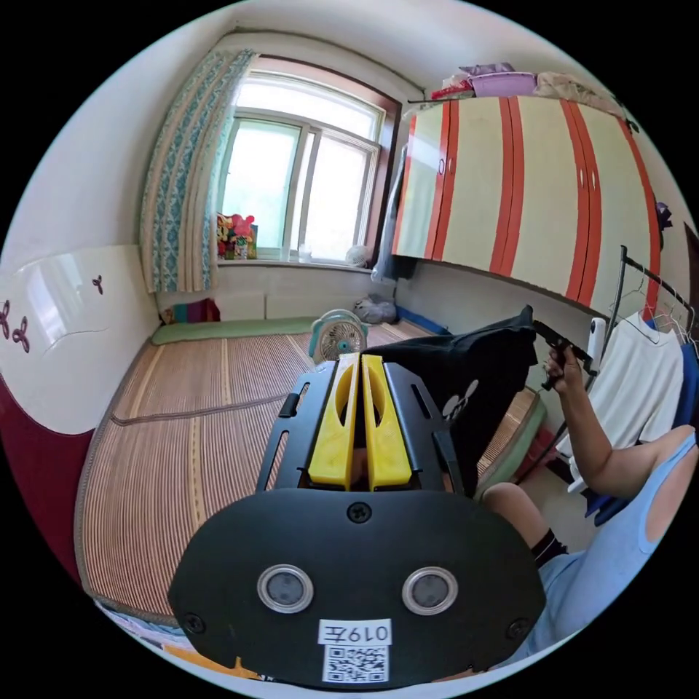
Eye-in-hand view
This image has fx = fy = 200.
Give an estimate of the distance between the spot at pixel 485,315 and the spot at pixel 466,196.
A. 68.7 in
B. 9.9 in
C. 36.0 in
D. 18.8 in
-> C
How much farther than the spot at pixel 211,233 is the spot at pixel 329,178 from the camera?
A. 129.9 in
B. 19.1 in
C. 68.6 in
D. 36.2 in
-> B
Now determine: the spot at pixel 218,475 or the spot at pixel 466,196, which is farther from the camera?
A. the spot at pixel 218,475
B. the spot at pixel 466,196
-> B
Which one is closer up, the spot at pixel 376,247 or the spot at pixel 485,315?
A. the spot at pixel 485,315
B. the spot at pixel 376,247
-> A
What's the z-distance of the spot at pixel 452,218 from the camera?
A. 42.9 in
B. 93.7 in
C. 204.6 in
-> A
